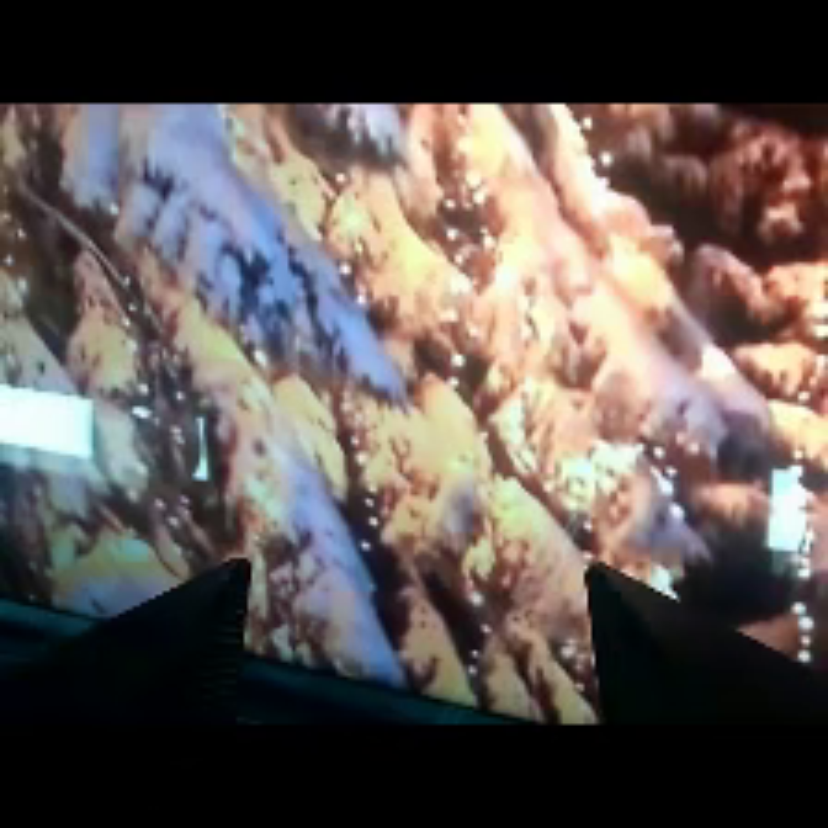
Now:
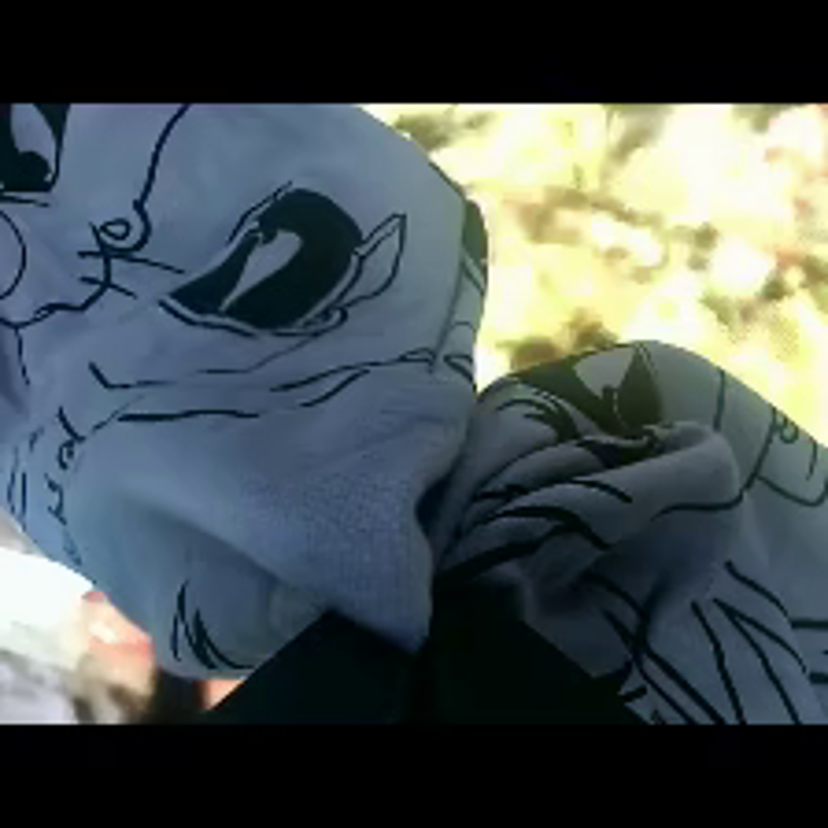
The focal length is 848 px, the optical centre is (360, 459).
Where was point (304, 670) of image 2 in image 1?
on the gripper
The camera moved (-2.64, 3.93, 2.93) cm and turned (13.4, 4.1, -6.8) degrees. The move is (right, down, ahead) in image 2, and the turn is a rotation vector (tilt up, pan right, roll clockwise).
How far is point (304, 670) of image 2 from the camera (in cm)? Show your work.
Match in image 1: it moves with the camera, so can't triangulate
Depth by eye: about 11.4 cm
